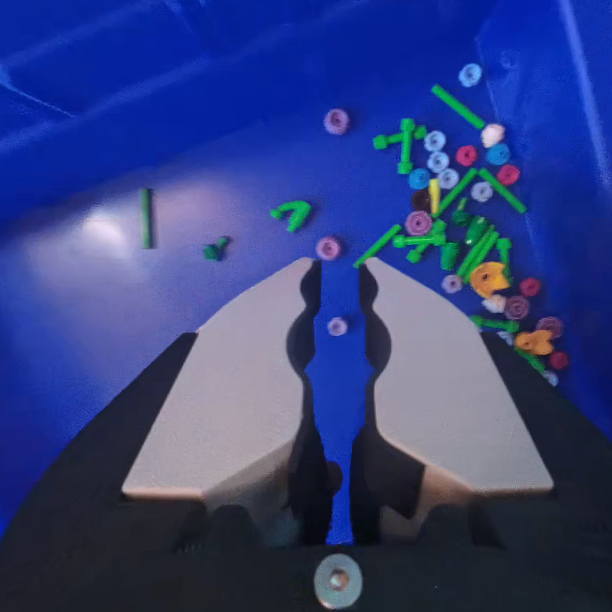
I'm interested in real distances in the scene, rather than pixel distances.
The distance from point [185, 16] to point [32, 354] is 15.5 centimeters.
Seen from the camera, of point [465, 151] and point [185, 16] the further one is point [465, 151].
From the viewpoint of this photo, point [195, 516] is 6.4 centimeters away.
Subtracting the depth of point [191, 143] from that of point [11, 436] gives 3.7 centimeters.
